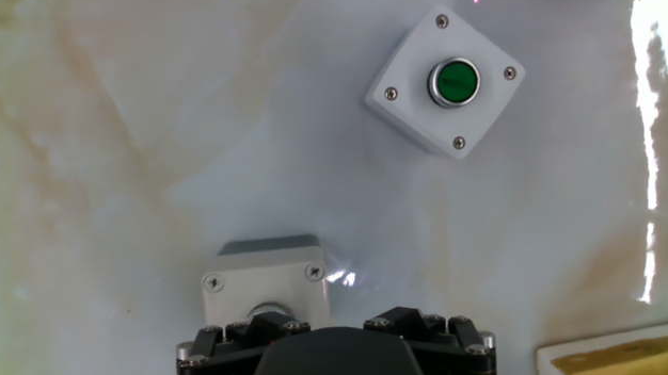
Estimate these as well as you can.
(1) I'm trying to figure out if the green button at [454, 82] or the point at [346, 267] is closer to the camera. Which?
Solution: green button at [454, 82]
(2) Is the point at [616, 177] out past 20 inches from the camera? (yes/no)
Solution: no
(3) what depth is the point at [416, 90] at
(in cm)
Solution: 29.4
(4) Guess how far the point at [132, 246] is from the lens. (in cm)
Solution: 36.7
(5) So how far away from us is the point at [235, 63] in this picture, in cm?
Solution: 35.7
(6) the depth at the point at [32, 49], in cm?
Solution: 34.6
